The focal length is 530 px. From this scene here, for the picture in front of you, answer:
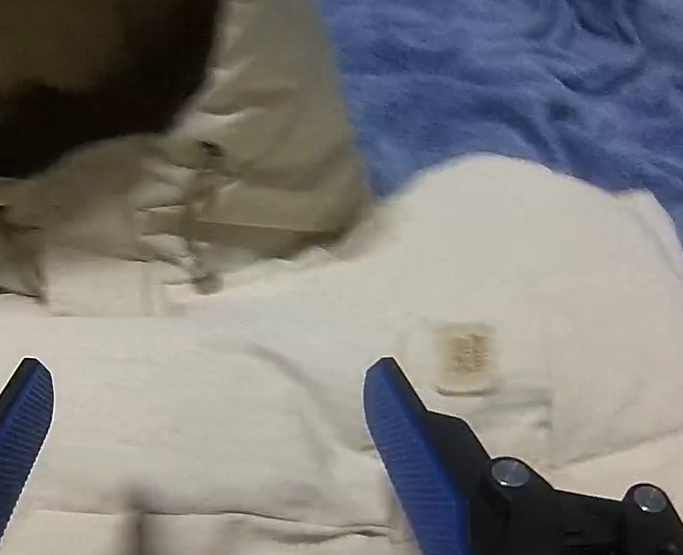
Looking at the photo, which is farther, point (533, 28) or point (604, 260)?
point (533, 28)

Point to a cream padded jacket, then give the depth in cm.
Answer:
(228, 488), 15.6 cm

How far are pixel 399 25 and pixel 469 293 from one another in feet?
1.112

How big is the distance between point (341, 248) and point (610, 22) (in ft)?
1.355

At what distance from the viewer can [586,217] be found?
243 millimetres

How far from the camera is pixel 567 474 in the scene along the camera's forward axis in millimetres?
170

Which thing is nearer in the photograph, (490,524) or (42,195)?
(490,524)

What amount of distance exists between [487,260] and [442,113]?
157mm

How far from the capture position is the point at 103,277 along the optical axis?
10.00 inches

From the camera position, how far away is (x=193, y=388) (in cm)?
17.8

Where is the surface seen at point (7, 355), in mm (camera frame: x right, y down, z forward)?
(-133, 34, 182)

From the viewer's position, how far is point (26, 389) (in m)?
0.093

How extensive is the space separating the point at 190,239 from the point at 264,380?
109 mm

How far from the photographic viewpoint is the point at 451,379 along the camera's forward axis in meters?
0.167

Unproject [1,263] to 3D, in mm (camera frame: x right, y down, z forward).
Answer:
(-193, -6, 258)

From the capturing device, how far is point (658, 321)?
194 millimetres

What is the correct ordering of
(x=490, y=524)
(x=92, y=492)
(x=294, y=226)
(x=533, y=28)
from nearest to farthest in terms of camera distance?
(x=490, y=524), (x=92, y=492), (x=294, y=226), (x=533, y=28)

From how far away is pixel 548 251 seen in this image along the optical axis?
237mm
